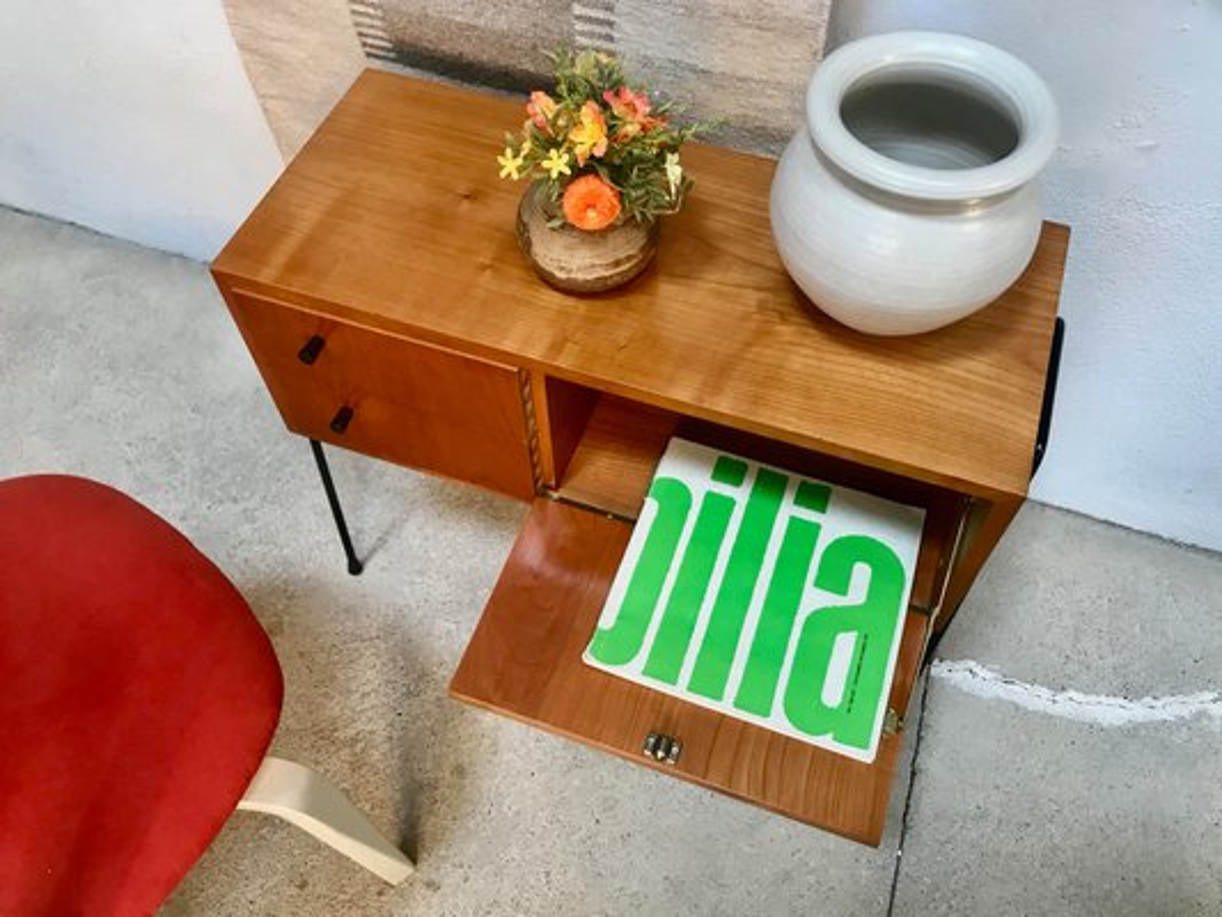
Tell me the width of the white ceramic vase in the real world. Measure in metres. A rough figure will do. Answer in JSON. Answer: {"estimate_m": 0.3}
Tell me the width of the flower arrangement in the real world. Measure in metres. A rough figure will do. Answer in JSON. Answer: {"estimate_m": 0.2}
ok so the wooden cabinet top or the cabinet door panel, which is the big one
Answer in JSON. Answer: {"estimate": "wooden cabinet top"}
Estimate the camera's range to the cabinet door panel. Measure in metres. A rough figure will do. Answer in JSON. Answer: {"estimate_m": 1.6}
